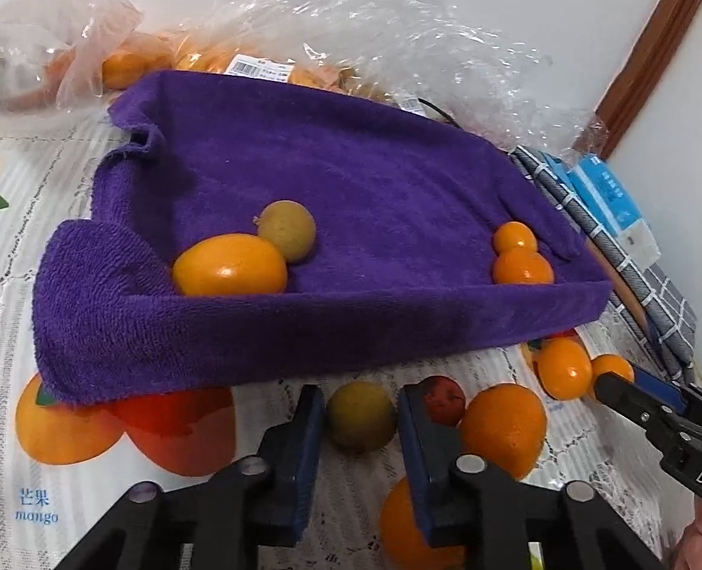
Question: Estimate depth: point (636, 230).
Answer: 32.0 centimeters

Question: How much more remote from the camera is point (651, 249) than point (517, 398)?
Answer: 20.9 centimeters

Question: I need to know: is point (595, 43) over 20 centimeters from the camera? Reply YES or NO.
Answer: YES

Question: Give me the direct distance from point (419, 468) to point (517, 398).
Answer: 6.6 centimeters

